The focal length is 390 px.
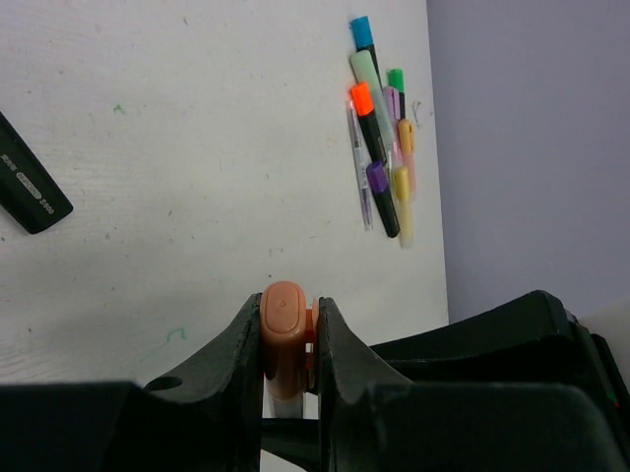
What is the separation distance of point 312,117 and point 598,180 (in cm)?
49.6

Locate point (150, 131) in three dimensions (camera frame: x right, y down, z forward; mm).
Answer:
(-110, -70, 246)

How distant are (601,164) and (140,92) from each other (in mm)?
659

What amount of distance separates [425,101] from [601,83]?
0.262m

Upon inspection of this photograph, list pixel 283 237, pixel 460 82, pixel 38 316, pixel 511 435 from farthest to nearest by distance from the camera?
pixel 460 82 > pixel 283 237 > pixel 38 316 > pixel 511 435

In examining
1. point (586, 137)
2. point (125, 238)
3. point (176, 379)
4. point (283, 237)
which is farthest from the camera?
point (586, 137)

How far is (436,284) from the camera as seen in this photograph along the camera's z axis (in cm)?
67.3

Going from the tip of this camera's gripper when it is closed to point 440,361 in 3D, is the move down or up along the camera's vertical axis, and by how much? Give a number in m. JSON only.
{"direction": "down", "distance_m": 0.024}

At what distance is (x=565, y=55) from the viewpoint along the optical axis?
60.3cm

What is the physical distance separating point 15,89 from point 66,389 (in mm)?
220

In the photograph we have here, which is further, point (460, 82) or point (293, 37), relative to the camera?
point (460, 82)

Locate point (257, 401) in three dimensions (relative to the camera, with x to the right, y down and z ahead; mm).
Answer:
(-18, 45, 107)

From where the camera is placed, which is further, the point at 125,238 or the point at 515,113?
the point at 515,113

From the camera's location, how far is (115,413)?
3.6 cm

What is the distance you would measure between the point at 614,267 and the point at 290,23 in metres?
0.606

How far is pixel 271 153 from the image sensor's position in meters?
0.337

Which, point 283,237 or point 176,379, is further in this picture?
point 283,237

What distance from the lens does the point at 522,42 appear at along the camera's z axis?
636 mm

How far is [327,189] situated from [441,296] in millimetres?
387

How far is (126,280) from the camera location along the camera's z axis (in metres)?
0.231

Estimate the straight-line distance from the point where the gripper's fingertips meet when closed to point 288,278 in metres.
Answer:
0.207

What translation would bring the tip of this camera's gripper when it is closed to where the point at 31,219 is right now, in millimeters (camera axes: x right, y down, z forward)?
(-132, -34, 35)

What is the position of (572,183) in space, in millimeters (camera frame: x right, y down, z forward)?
(411, -91, 621)

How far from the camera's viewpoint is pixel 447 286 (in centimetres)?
76.7

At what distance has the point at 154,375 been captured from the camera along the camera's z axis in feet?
0.797

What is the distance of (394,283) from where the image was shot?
1.747 feet

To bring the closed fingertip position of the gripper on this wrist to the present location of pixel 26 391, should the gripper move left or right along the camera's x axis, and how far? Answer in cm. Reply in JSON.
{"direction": "left", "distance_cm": 1.8}
